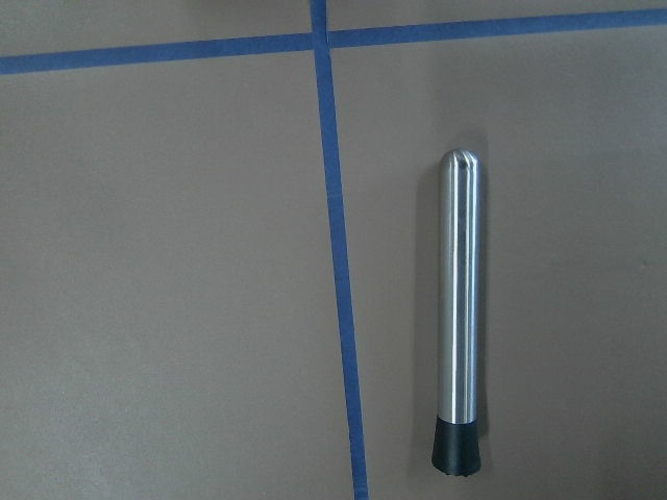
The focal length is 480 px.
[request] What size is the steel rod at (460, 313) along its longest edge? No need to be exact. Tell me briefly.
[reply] Best guess, 21 centimeters.
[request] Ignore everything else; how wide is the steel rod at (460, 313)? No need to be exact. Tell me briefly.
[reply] Roughly 3 centimeters.
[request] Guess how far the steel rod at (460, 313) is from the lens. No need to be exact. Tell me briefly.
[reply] It's 31 centimeters away.
